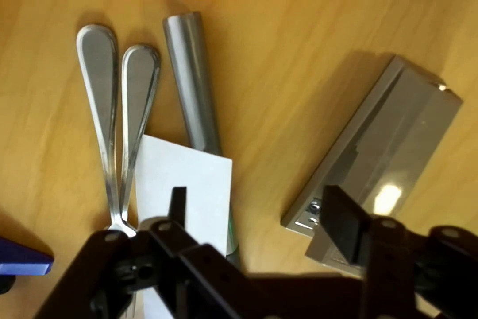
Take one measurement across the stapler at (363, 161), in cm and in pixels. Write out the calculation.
Physical size ≈ 5.5 cm
Edges: (334, 143), (411, 191)
Apparent size = sqrt((411 - 334)^2 + (191 - 143)^2) = 91 px
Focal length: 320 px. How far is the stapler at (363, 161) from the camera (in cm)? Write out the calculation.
Depth = focal length * physical size / apparent size = 320 * 5.5 / 91 = 19.3 cm
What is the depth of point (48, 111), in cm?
21.3
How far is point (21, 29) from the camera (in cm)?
19.0
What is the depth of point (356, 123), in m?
0.21
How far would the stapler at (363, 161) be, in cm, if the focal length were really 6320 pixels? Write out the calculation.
Depth = focal length * physical size / apparent size = 6320 * 5.5 / 91 = 382.0 cm
